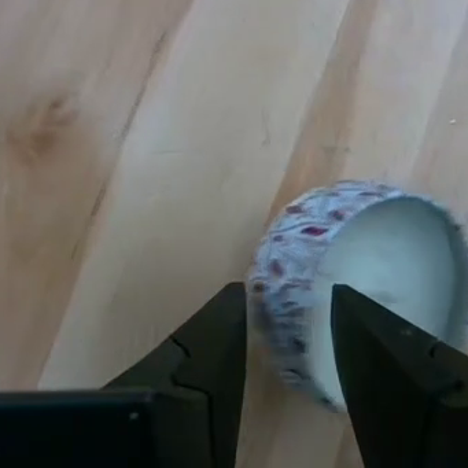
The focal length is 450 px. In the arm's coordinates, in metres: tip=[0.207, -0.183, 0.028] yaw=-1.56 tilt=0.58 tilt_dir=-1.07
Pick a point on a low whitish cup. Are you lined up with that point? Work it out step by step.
Low whitish cup: at (372, 269)
Where the gripper would land: (289, 301)
Gap right in the image ≈ 0.030 m
Gap up in the image ≈ 0.005 m
Image right, in the arm's axes = (cos(yaw), sin(yaw)) = (cos(-1.56), sin(-1.56)) = (0.011, -1.000)
Image up, in the arm's axes = (-sin(yaw), cos(yaw)) = (1.000, 0.011)
Move = gap right · image right + gap up · image up = 0.030 · (0.011, -1.000) + 0.005 · (1.000, 0.011) = (0.005, -0.030) m
Target = tip + move = (0.207, -0.183) + (0.005, -0.030) = (0.212, -0.213) m
Distance to move = √(0.005² + (-0.030)²) = 0.030 m
Lined up (within 0.02 m)? 0.030 ≥ 0.02, so no
